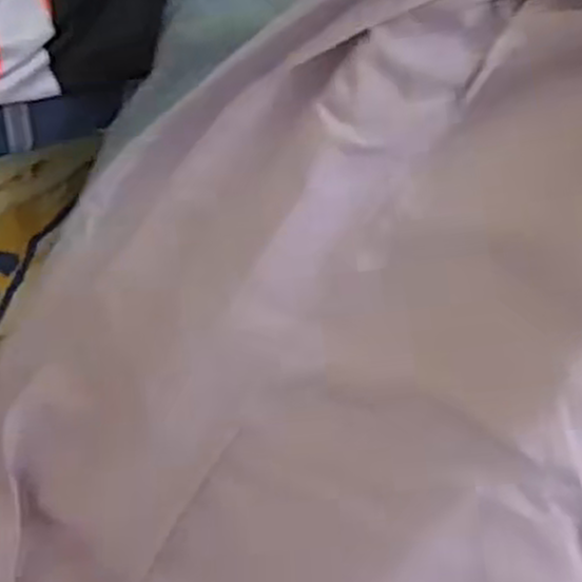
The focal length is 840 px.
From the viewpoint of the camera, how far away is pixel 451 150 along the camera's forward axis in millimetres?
460

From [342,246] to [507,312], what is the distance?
9.5cm

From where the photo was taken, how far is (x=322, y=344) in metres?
0.444

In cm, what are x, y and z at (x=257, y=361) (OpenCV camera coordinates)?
(-1.7, 3.6, 44.1)

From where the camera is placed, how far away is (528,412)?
1.436 feet

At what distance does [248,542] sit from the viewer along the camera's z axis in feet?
1.431

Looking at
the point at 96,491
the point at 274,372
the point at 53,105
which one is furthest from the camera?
the point at 53,105

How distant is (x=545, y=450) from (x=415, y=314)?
9.7cm

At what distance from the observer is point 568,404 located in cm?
43.7

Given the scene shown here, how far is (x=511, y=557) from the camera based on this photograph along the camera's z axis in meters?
0.445

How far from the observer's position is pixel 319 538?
437 mm

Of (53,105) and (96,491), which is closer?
(96,491)

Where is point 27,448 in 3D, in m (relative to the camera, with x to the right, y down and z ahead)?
(-0.157, 0.094, 0.514)

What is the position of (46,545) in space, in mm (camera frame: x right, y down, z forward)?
(-138, 144, 489)

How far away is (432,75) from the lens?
45.3cm

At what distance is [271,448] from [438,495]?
3.51 inches

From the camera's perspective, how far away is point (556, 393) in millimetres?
437

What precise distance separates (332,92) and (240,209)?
3.24 inches

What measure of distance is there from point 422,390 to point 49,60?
31.2cm

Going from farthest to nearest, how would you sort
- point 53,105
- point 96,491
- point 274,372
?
point 53,105, point 96,491, point 274,372

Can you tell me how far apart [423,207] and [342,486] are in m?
0.154
